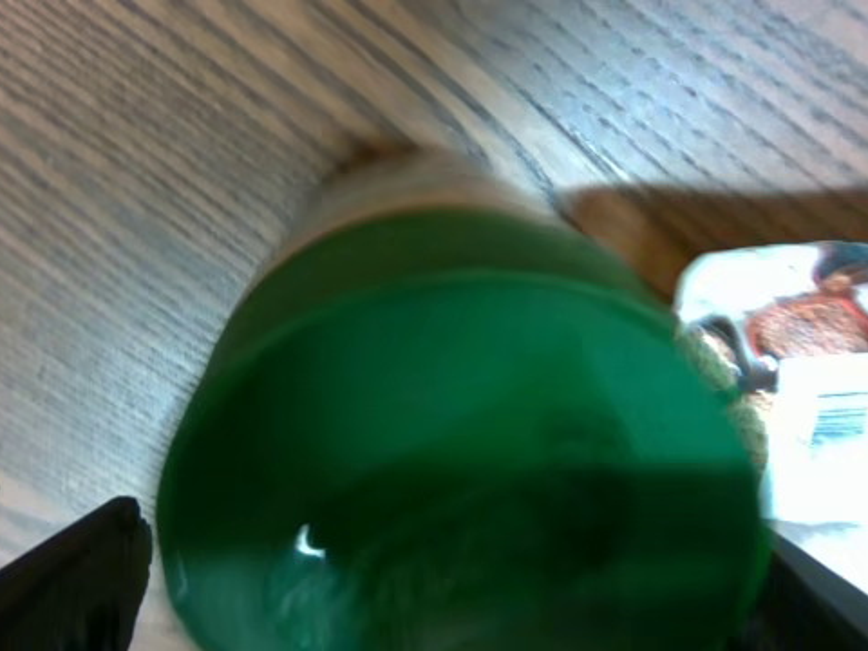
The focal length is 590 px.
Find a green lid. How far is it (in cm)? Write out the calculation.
Pixel: (458, 476)
Endpoints: (179, 432), (729, 428)
Apparent span = √((729 − 179)² + (432 − 428)²) = 550 px
Physical span ≈ 5.5 cm
Depth = focal length × physical span / apparent span = 590 × 5.5 / 550 = 5.9 cm
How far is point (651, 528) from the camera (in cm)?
6.3
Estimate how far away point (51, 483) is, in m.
0.17
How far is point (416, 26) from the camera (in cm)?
11.8
